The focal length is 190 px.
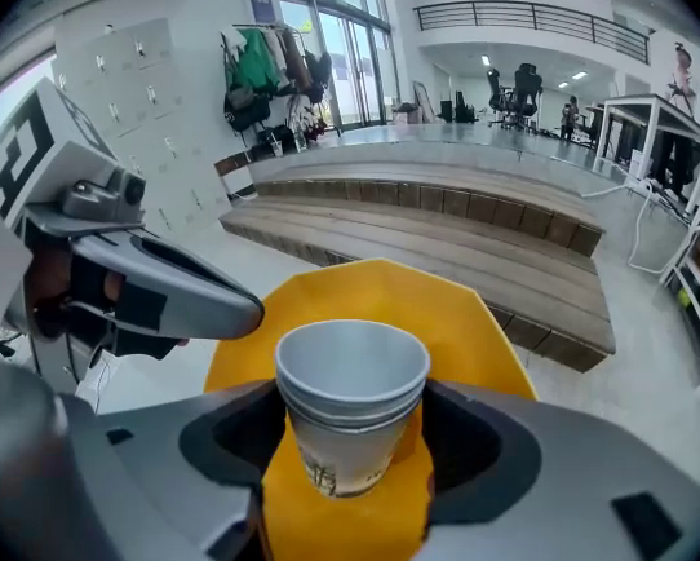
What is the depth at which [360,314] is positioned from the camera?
217 millimetres

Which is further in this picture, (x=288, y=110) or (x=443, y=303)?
(x=288, y=110)

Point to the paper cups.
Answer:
(350,400)

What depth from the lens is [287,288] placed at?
0.189 metres

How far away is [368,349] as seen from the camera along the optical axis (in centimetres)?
10.5

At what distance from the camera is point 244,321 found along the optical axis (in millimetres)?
102

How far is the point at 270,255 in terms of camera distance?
2.671ft

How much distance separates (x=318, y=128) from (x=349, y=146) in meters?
1.428

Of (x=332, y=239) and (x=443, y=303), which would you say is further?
(x=332, y=239)

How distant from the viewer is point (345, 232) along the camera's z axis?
63.9 cm

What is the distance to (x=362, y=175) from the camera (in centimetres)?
78.2

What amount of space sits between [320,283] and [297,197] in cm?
99.1

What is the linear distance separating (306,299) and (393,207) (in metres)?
0.625

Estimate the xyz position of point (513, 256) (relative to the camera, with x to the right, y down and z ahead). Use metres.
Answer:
(0.424, -0.065, 0.414)

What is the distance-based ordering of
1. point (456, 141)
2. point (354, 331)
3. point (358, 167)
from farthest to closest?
point (358, 167)
point (456, 141)
point (354, 331)

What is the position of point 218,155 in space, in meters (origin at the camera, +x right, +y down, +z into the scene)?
(-1.311, -1.254, 1.540)

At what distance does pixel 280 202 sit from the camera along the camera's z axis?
1.039m

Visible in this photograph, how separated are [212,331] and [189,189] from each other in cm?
178.3
